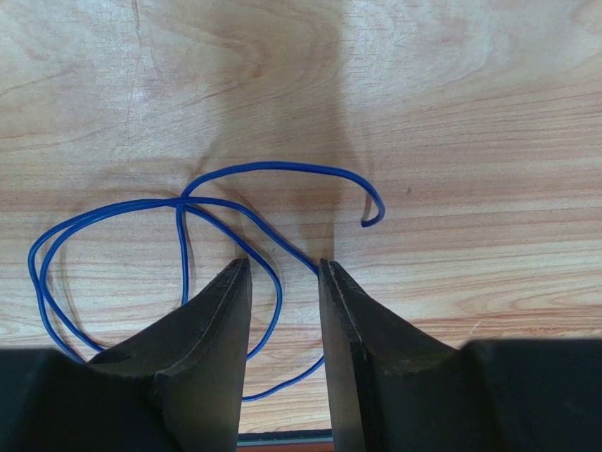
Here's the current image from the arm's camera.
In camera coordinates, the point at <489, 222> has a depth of 15 centimeters.
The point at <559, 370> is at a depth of 3 centimeters.
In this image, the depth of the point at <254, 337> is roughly 17 centimeters.
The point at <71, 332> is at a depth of 16 centimeters.
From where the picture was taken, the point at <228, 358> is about 9 centimeters away.
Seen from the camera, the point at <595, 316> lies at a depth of 18 centimeters.
